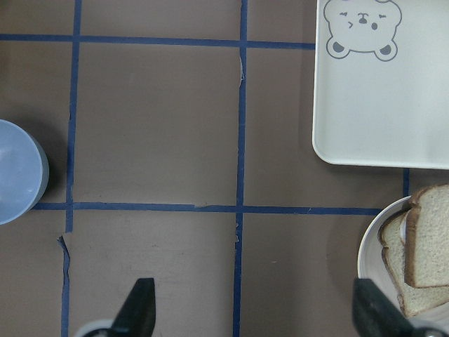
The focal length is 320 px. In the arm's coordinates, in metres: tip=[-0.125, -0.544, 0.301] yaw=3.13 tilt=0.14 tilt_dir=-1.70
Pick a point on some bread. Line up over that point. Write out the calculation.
Bread: pixel (426, 270)
Spot straight below the gripper: (231, 216)
Gap right in the picture ≈ 0.264 m
Gap up in the picture ≈ -0.074 m
Picture right, in the arm's axes = (cos(yaw), sin(yaw)) = (cos(3.13), sin(3.13)) = (-1.000, 0.012)
Picture up, in the arm's axes = (-sin(yaw), cos(yaw)) = (-0.012, -1.000)
Move = gap right × picture right + gap up × picture up = 0.264 × (-1.000, 0.012) + (-0.074) × (-0.012, -1.000) = (-0.263, 0.077) m
New position = tip + move = (-0.125, -0.544) + (-0.263, 0.077) = (-0.388, -0.467) m
Distance to move = √((-0.263)² + 0.077²) = 0.274 m
Lined up before moving (within 0.02 m)? 0.274 ≥ 0.02, so no
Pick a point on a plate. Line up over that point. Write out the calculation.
Plate: pixel (372, 268)
Spot straight below the gripper: (231, 216)
Gap right in the picture ≈ 0.202 m
Gap up in the picture ≈ -0.077 m
Picture right, in the arm's axes = (cos(yaw), sin(yaw)) = (cos(3.13), sin(3.13)) = (-1.000, 0.012)
Picture up, in the arm's axes = (-sin(yaw), cos(yaw)) = (-0.012, -1.000)
Move = gap right × picture right + gap up × picture up = 0.202 × (-1.000, 0.012) + (-0.077) × (-0.012, -1.000) = (-0.201, 0.079) m
New position = tip + move = (-0.125, -0.544) + (-0.201, 0.079) = (-0.326, -0.465) m
Distance to move = √((-0.201)² + 0.079²) = 0.216 m
Lined up before moving (within 0.02 m)? 0.216 ≥ 0.02, so no
